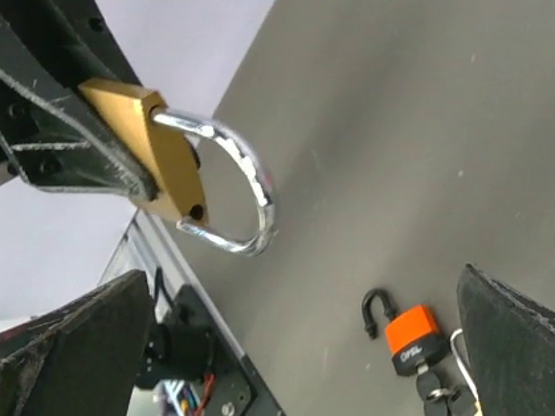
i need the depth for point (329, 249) 0.521 metres
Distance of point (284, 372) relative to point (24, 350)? 0.458 metres
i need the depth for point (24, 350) 0.090 metres
